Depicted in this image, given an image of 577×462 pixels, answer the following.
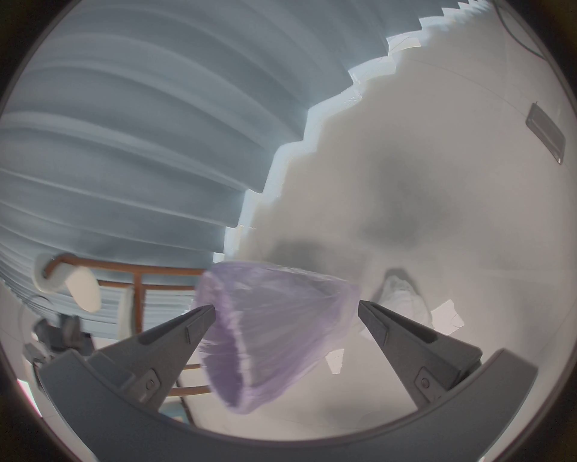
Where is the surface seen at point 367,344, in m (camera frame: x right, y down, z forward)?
(0.148, 0.210, 0.230)

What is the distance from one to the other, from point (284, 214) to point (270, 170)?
17.4cm

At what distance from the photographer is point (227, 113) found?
35.6cm

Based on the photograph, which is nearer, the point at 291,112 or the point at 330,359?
the point at 330,359

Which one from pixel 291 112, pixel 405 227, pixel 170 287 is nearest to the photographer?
pixel 405 227

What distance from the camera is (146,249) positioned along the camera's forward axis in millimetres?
535

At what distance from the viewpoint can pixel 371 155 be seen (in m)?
0.296

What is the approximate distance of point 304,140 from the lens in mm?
451

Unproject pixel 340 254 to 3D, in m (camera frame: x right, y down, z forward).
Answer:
(0.115, 0.051, 0.328)

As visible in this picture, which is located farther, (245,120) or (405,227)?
(245,120)

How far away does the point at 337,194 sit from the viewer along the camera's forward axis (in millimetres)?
354

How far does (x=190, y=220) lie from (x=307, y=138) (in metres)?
0.530

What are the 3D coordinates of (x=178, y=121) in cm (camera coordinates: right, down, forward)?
(-28.5, -28.5, 29.9)

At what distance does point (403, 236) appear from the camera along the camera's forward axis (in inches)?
9.44

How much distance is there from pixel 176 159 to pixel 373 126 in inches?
19.71

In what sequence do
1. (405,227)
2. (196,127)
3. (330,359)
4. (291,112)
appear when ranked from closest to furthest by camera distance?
1. (405,227)
2. (330,359)
3. (196,127)
4. (291,112)

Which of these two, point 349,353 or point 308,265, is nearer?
point 349,353

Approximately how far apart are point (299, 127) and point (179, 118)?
13.46 inches

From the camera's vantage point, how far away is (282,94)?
0.359 meters

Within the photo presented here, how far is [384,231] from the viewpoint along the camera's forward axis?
0.876ft

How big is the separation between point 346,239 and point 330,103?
1.378 feet

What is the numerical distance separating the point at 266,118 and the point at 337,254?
15.80 inches

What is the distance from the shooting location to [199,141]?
352mm
